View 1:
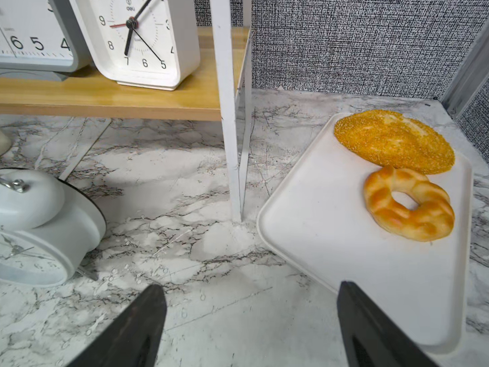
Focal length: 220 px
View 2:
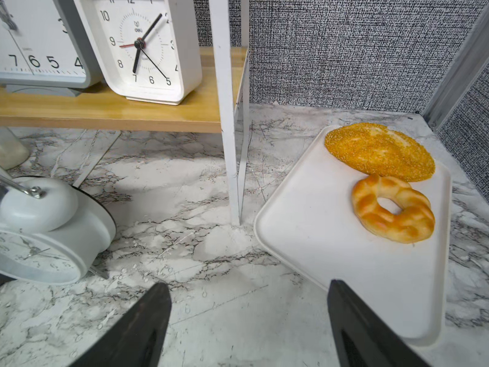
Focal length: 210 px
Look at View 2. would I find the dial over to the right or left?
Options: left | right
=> left
